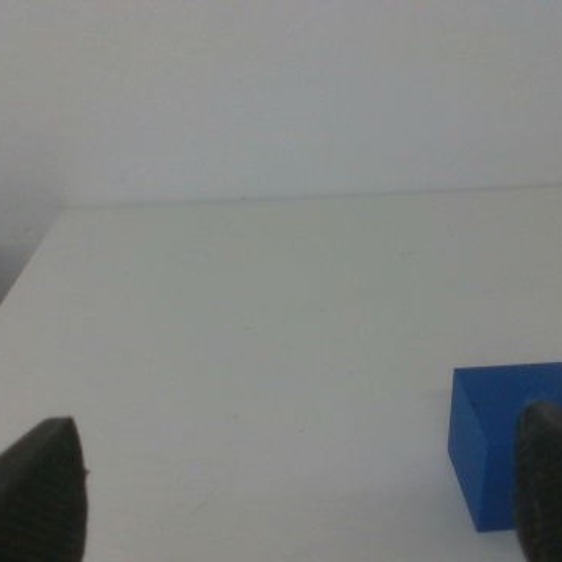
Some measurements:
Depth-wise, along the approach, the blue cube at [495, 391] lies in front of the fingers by 6.5 in.
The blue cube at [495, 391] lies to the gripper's right.
